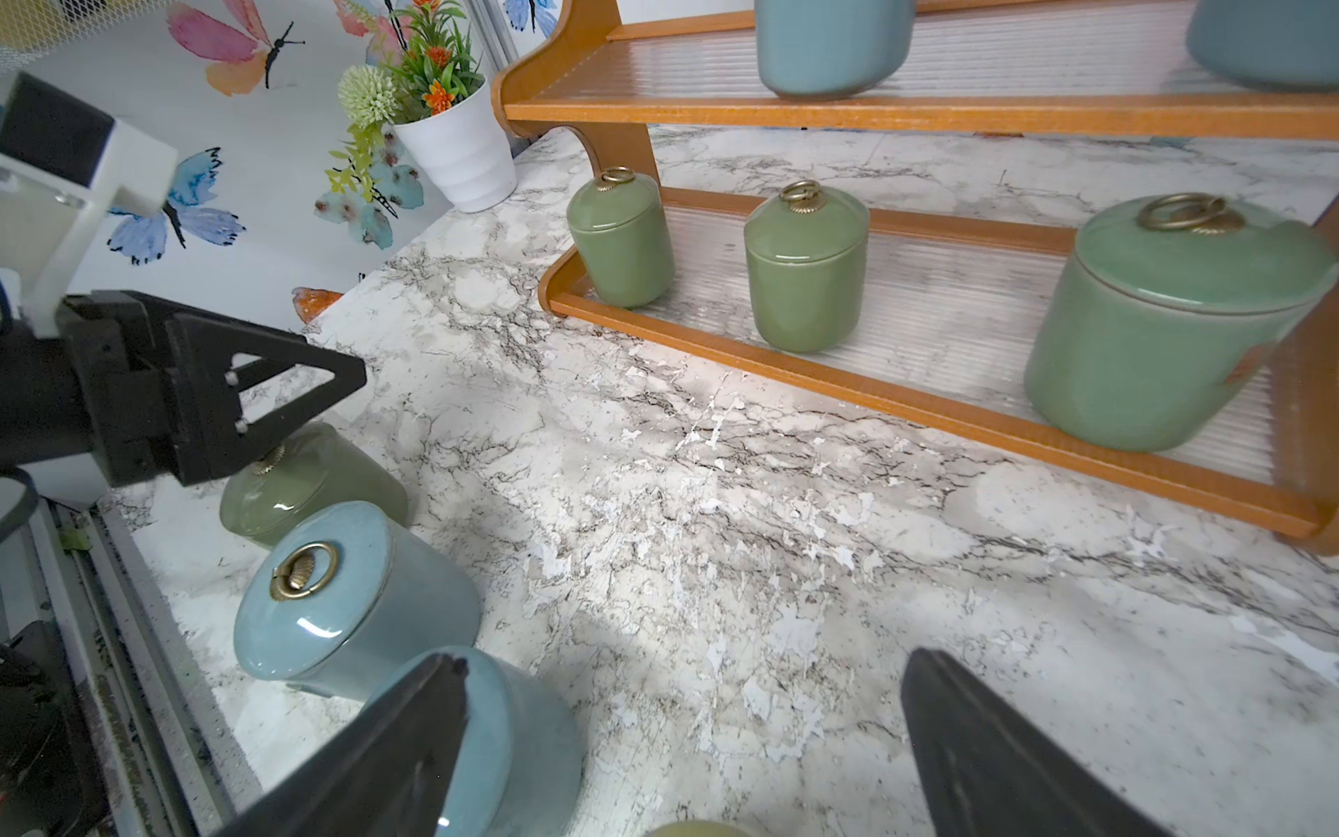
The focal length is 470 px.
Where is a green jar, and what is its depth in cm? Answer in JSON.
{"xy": [806, 234], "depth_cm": 26.8}
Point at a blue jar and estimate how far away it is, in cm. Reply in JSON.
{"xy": [834, 44], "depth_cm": 20.7}
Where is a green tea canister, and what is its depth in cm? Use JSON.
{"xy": [616, 210], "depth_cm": 33.9}
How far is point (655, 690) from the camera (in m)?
0.238
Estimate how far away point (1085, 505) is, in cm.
24.1
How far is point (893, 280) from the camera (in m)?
0.359
